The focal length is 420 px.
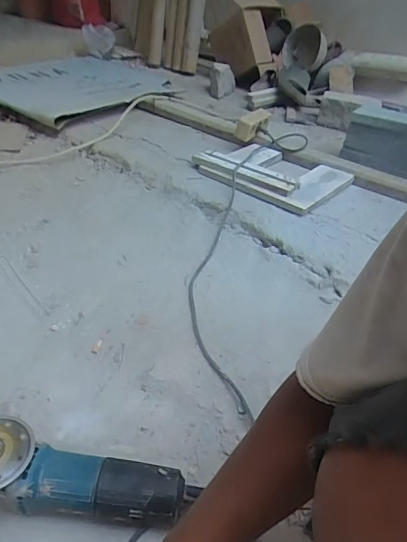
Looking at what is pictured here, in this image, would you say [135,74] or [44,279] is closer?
[44,279]

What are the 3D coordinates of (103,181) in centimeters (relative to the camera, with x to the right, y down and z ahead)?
(-26.6, -24.0, 113.1)

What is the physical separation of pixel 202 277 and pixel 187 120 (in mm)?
823

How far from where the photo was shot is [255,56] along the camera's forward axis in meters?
1.60

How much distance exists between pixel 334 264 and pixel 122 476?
553 mm

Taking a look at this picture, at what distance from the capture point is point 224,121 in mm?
1405

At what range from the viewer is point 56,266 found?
34.16 inches

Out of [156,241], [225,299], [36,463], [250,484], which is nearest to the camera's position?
[250,484]

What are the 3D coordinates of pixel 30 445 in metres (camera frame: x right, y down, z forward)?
(-0.201, 0.203, 0.492)

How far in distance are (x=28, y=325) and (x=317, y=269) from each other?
54.8cm

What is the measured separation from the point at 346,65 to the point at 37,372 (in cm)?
150.5

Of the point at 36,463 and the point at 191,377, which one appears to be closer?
the point at 36,463

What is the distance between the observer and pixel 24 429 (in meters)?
0.51

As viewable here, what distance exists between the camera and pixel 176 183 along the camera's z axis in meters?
1.08

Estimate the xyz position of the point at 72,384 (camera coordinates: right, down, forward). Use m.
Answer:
(-0.204, 0.176, 0.658)

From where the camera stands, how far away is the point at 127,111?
139.2 cm

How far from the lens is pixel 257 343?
0.72 m

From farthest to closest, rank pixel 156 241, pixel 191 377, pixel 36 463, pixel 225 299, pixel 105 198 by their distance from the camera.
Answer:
1. pixel 105 198
2. pixel 156 241
3. pixel 225 299
4. pixel 191 377
5. pixel 36 463

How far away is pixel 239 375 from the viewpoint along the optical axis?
2.203 ft

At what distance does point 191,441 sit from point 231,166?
70.3 cm

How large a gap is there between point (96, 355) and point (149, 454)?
0.626ft

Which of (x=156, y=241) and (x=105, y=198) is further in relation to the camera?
(x=105, y=198)

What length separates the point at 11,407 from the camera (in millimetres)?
619
